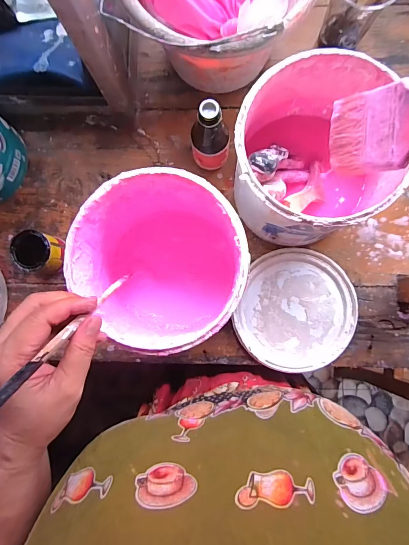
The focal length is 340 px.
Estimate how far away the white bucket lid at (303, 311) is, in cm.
50.8
